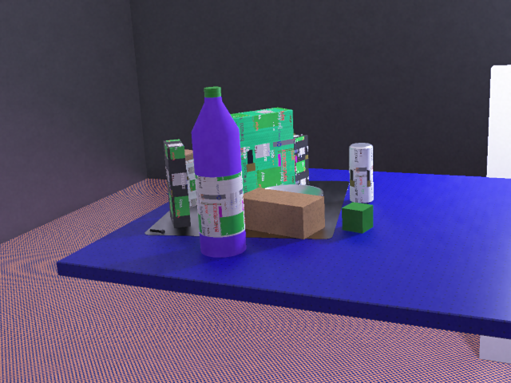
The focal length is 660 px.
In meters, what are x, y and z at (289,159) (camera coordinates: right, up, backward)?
(0.081, 0.076, -1.592)

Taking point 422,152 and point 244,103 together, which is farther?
point 244,103

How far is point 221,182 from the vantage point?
1.204 m

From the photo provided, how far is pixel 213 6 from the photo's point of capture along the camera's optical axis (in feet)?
16.502

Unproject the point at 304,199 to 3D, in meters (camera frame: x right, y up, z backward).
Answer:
(0.099, -0.015, -1.345)

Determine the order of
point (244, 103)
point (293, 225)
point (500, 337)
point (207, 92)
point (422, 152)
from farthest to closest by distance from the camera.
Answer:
point (244, 103)
point (422, 152)
point (293, 225)
point (207, 92)
point (500, 337)

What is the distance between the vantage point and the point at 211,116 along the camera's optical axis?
1.188 metres

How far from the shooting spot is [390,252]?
4.007ft

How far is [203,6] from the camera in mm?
5065

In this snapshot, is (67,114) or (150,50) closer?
(67,114)

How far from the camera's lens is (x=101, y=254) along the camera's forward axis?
1.294m

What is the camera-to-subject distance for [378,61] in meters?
4.625

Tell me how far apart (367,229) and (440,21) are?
11.210 ft

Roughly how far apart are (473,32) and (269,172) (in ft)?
10.613

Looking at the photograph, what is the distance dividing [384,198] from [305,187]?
0.612 ft

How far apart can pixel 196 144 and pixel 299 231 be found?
0.278m

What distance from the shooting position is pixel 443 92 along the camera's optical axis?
14.764 feet
